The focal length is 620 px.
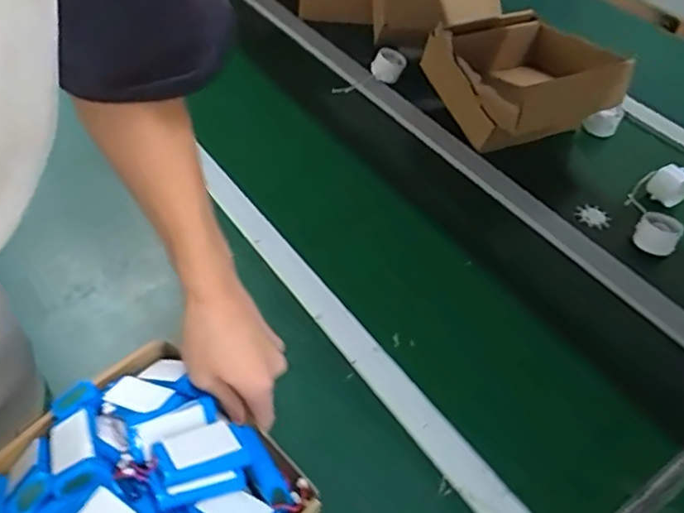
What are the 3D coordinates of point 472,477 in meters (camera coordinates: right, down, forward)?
(0.124, 0.210, 0.600)

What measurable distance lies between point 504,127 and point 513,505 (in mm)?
502

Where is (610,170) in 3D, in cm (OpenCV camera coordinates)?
(40.1, -12.9, 95.0)

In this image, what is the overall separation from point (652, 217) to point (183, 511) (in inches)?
26.76

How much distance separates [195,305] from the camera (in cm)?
47.1

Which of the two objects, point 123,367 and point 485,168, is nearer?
point 123,367

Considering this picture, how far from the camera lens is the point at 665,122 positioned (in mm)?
1010

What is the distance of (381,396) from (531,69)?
2.144ft

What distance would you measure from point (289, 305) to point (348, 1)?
67.3 centimetres

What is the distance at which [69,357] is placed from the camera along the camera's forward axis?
692mm

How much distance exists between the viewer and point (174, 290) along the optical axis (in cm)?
72.7

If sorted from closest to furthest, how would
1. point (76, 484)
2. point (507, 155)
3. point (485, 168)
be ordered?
point (76, 484) < point (485, 168) < point (507, 155)

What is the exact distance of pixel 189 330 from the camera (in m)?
0.479

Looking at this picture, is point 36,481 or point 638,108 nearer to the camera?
point 36,481

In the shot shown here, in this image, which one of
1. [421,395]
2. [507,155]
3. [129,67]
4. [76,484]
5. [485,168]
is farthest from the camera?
[507,155]

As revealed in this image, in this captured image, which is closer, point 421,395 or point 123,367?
point 123,367

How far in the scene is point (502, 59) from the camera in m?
1.071

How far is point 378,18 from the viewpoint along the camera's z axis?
1103 mm

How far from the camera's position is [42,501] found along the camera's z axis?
439mm

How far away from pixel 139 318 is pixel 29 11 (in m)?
0.471

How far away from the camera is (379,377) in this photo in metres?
0.664

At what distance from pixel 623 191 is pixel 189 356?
684 millimetres

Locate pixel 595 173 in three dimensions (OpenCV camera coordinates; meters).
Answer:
(0.380, -0.125, 0.955)
